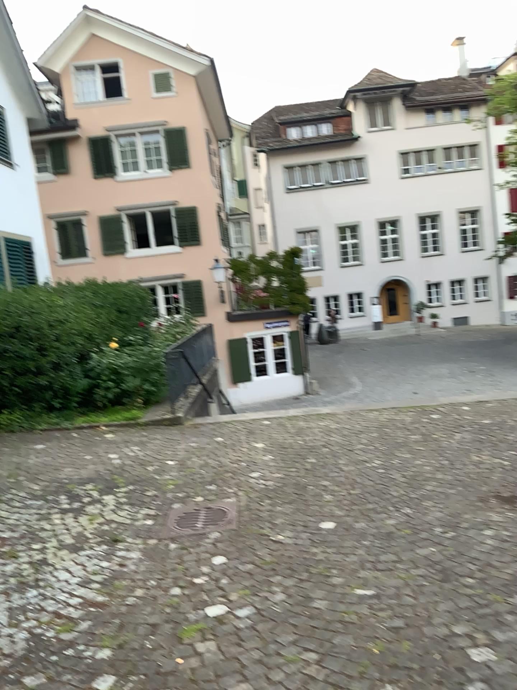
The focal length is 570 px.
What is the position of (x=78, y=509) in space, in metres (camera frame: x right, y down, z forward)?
(-1.57, 1.43, 4.94)

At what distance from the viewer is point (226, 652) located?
269cm

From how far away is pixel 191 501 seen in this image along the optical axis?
4.93 m

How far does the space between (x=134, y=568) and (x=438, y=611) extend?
191 cm

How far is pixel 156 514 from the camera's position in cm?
468

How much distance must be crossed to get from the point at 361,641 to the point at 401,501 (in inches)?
73.6

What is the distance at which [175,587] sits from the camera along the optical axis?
11.1 ft

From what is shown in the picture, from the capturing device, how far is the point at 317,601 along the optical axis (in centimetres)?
306

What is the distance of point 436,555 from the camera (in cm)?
347

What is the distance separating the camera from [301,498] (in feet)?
15.4

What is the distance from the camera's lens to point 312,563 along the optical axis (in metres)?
3.53

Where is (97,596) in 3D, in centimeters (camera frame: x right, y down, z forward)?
(-96, 149, 337)

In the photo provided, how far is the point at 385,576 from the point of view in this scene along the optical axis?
10.7ft

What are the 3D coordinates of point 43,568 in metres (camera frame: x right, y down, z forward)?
(-1.44, 1.50, 3.80)
